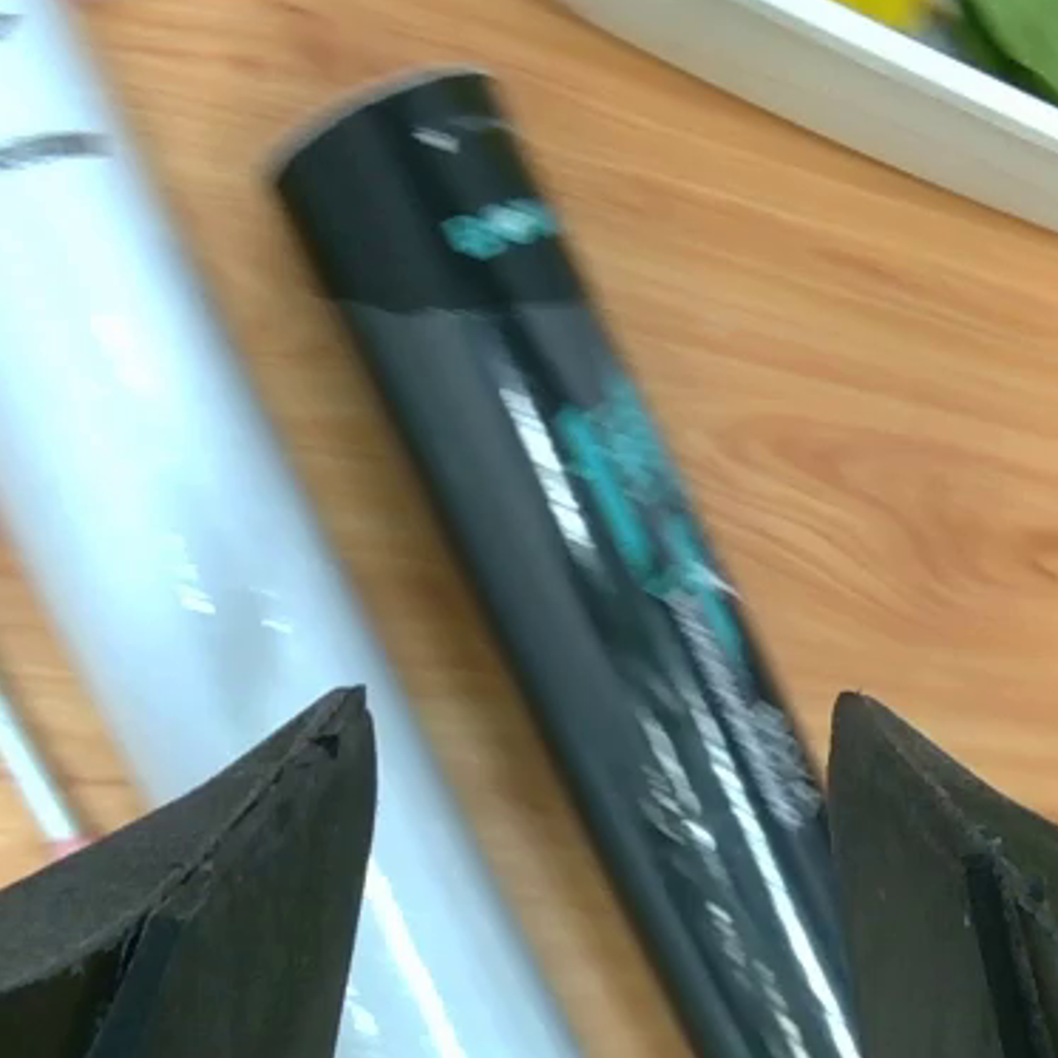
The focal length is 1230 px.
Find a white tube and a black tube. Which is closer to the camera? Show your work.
White tube: pixel (97, 446), depth ≈ 26.1 cm
Black tube: pixel (582, 446), depth ≈ 29.4 cm
Compare the depths: 26.1 < 29.4
Closer to the camera: white tube
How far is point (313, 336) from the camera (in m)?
0.34
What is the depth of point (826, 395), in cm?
39.5
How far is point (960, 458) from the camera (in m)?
0.41
